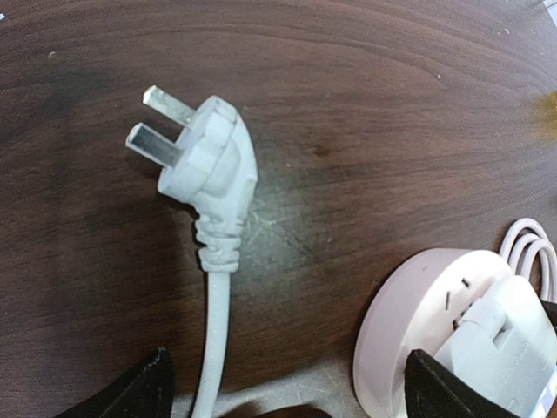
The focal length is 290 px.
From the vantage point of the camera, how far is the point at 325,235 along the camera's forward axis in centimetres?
11.9

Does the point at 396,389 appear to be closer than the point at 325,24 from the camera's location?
Yes

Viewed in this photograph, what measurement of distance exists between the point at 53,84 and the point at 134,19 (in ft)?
0.151

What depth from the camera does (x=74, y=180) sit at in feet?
0.295

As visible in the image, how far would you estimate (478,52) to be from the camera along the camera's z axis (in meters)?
0.175

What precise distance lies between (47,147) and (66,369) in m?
0.087

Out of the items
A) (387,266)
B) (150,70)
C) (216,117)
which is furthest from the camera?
(387,266)

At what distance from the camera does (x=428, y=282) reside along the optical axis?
10.2cm

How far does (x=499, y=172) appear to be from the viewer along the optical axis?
165 millimetres

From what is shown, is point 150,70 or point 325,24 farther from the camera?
point 325,24

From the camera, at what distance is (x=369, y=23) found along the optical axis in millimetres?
139

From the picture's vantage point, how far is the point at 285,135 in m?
0.117

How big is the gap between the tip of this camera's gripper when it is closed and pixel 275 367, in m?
0.018

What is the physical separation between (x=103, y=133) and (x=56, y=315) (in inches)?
2.84

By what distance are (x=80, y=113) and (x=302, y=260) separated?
10.8cm

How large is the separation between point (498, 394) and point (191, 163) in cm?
13.1

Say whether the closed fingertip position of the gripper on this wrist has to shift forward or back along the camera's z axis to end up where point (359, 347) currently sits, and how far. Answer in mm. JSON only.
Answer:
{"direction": "forward", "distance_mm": 22}

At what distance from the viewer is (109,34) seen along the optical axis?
0.096m

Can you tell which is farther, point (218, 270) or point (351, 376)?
point (351, 376)

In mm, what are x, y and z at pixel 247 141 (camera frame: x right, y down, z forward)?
(-12, -24, 91)

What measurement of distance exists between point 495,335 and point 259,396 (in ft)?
0.322

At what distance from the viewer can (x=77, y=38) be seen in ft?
0.298

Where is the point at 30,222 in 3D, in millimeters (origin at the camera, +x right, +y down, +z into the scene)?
(-98, 2, 83)

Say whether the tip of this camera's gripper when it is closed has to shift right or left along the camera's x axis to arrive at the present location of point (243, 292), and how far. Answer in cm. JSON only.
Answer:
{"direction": "left", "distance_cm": 1.7}

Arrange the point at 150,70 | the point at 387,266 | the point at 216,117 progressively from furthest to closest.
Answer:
the point at 387,266 > the point at 150,70 > the point at 216,117

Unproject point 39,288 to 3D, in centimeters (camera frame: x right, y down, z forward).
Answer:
(-9.4, 2.7, 8.2)

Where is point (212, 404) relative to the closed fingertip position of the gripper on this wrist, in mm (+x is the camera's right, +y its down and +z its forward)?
(-29, 19, 1)
